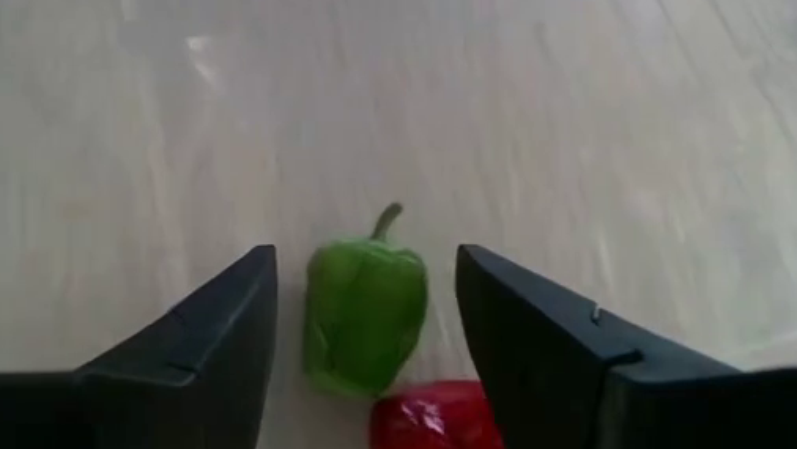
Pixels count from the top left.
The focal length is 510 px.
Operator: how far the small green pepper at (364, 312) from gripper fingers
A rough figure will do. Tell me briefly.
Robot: Roughly 0.01 m.
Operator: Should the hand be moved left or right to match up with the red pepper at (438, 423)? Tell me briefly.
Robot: Right for the red pepper at (438, 423).
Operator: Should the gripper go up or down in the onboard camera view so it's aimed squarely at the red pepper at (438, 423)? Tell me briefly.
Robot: Shift down.
